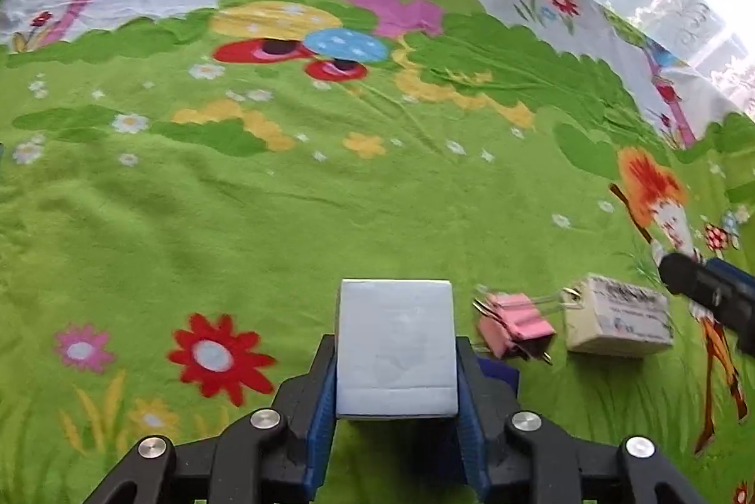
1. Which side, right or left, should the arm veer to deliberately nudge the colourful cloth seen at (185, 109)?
left
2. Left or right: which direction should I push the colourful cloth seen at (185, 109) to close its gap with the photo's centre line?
right
